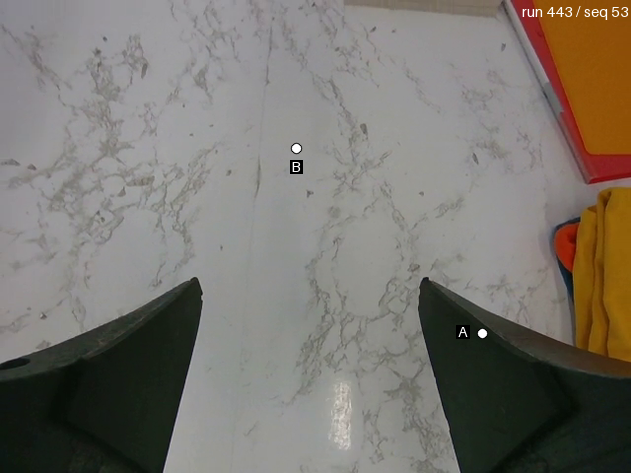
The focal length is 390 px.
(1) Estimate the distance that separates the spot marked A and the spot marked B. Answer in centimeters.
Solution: 34.0 cm
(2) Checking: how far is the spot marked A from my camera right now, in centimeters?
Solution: 9.5 cm
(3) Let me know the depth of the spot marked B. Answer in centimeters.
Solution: 40.8 cm
